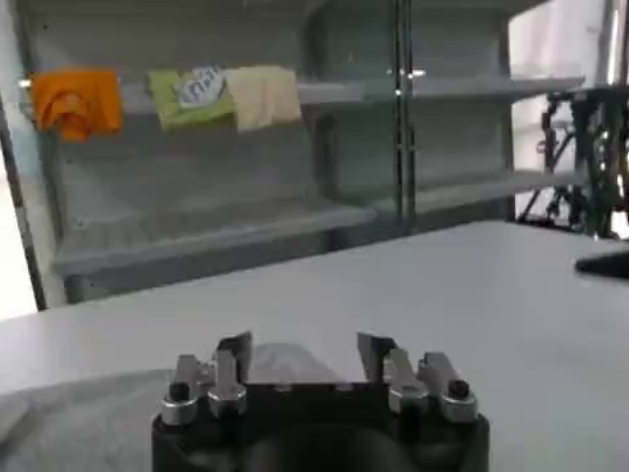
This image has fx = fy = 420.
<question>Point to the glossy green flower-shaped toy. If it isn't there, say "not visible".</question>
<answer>not visible</answer>
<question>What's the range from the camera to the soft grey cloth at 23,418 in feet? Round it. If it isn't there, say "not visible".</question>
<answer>1</answer>
